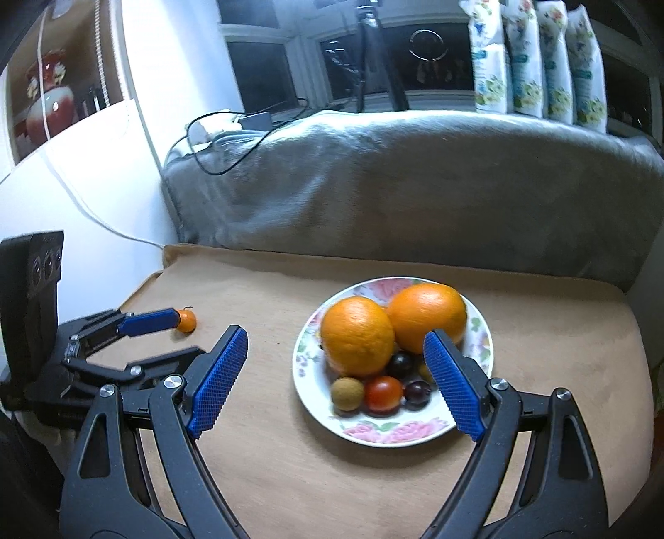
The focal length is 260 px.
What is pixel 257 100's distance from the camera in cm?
76.8

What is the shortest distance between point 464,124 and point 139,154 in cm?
57.2

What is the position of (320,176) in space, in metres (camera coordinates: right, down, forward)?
(-0.015, -0.097, 0.279)

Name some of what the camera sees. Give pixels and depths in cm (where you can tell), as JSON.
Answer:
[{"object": "flowered plate", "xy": [374, 435], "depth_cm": 15.4}, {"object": "tan cloth", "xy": [291, 477], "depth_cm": 15.3}, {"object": "white wall", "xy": [103, 174]}]

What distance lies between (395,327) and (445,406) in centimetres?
8.0

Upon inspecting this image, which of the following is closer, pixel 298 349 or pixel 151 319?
pixel 151 319

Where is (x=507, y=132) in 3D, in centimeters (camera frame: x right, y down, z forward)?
(16.2, -12.1, 17.4)

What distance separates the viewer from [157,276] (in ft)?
1.541

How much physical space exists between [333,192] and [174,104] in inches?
19.08

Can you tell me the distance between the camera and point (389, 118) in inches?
9.00

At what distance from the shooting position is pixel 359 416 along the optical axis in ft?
0.584

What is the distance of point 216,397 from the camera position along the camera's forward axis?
0.249ft

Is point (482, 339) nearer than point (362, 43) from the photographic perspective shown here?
Yes

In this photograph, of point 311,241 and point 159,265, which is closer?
point 311,241

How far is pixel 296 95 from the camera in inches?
35.21

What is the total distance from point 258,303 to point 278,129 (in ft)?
0.778

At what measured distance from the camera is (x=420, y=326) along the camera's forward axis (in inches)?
7.49

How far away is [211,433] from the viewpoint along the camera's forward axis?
7.61 inches
